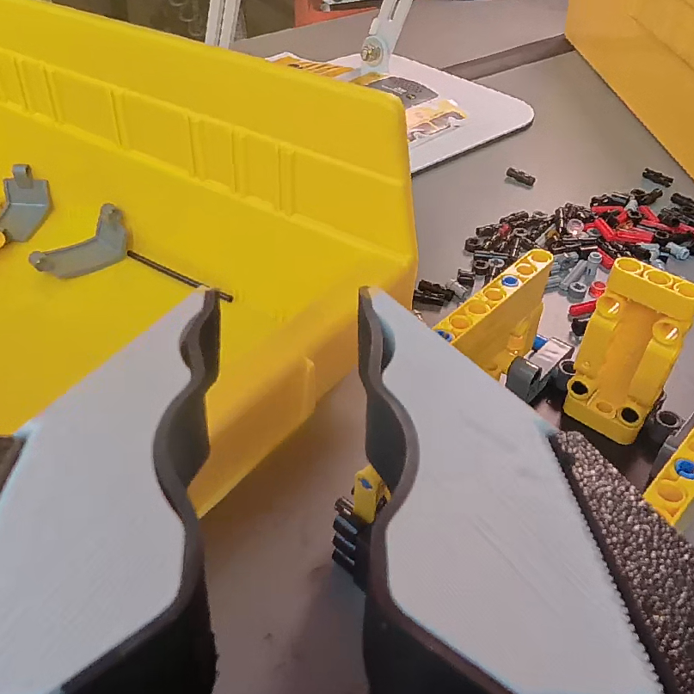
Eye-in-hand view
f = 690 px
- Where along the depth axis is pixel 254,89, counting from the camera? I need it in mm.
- about 248 millimetres
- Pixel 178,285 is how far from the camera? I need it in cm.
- about 31.2 centimetres
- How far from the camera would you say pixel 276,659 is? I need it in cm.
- about 18.7 centimetres
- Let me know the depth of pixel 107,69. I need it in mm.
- about 287 millimetres
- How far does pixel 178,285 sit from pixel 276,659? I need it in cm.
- about 17.9 centimetres
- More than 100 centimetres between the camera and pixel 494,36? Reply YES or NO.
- NO
